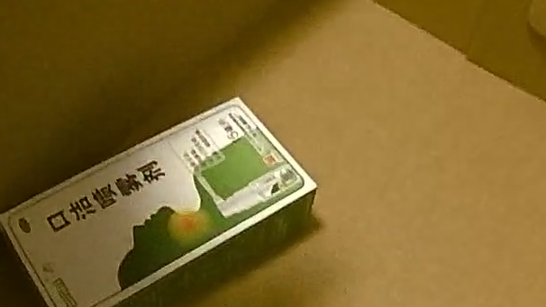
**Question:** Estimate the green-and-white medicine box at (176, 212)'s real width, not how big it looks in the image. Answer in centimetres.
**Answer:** 6.0

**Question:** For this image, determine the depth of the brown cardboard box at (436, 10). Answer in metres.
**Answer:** 0.358

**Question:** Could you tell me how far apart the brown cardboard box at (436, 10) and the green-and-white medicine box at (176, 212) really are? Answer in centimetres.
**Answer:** 19.5

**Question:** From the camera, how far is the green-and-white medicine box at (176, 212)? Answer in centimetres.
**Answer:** 24.3

